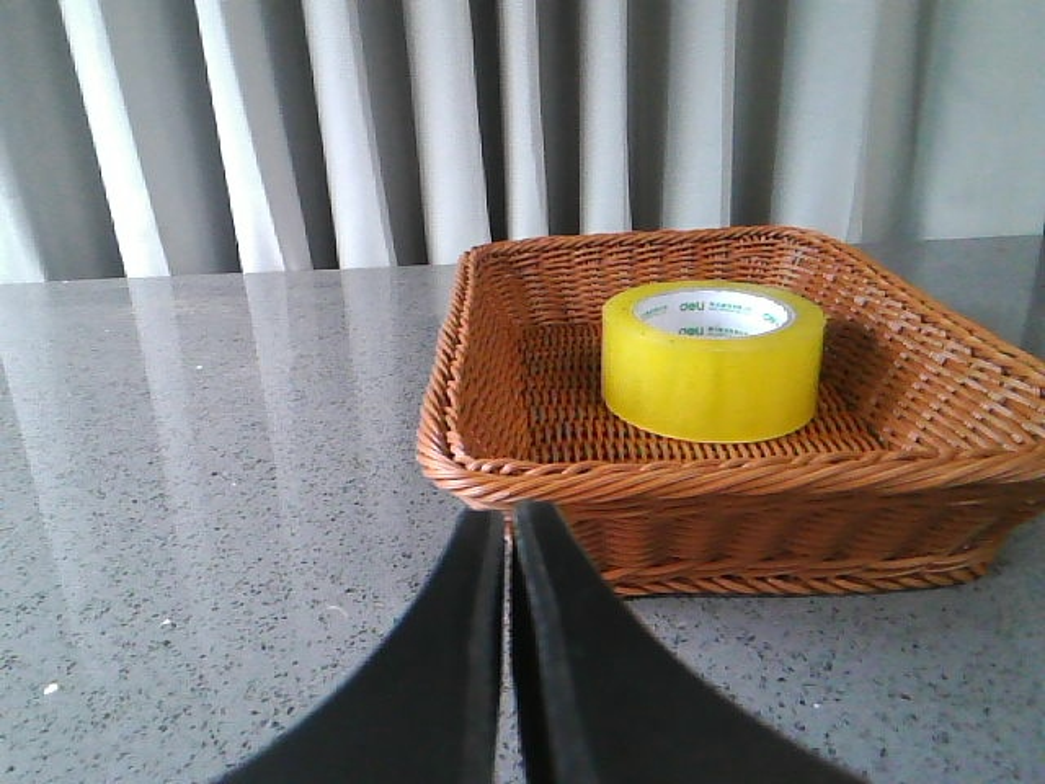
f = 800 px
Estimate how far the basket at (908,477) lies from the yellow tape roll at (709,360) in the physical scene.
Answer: Close to 13.3cm.
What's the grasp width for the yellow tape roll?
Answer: Approximately 10.5cm.
